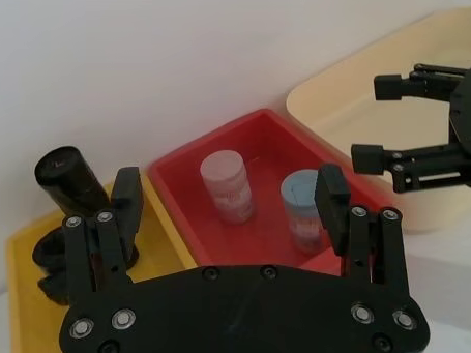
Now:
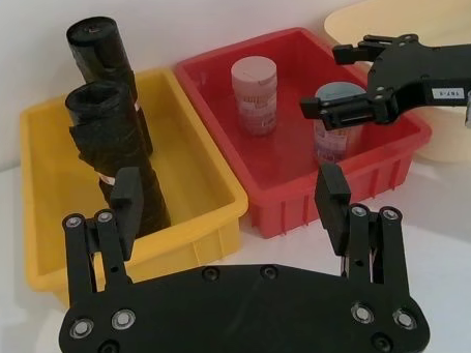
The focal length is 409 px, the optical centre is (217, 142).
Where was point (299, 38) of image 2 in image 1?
[264, 121]
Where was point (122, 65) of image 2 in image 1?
[92, 189]
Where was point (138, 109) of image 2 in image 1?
hidden
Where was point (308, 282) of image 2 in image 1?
on the gripper
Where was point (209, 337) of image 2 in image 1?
on the gripper
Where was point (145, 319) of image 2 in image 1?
on the gripper
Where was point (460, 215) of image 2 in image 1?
[444, 289]
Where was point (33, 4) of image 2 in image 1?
[0, 147]
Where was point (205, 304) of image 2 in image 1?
on the gripper
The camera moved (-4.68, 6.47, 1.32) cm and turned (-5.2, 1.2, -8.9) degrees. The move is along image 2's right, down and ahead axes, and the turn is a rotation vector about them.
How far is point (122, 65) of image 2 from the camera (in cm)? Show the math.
Same point in image 1: (92, 189)
Lens distortion: small
Corrected for the turn = (92, 189) rotated by (5.2, -1.2, 8.9) degrees = (80, 131)
Parallax in y = 131 - 65 = 66 px
Pixels from centre = 131 - 142 = -11 px
Depth = (focal length * move down - pixels from centre * move ahead) / parallax = (409 * 6.47 - (-11) * 1.32) / 66 = (2646.23 - (-14.52)) / 66 = 2660.75 / 66 = 40.3 cm
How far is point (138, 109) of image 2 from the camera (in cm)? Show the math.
Same point in image 1: hidden, so can't triangulate
Depth ~ 47.0 cm
